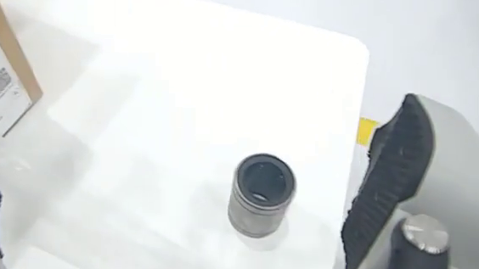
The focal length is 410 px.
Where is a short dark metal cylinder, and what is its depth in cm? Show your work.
Location: (261, 197)
Edges: (231, 189), (290, 203)
Size in pixels = sqrt((290 - 231)^2 + (203 - 189)^2) = 61 px
Physical size ≈ 4.8 cm
Distance from the camera = focal length * physical size / size in pixels = 410 * 4.8 / 61 = 32.3 cm
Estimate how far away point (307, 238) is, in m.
0.370
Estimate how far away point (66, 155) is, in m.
0.425
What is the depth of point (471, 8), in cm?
155.3
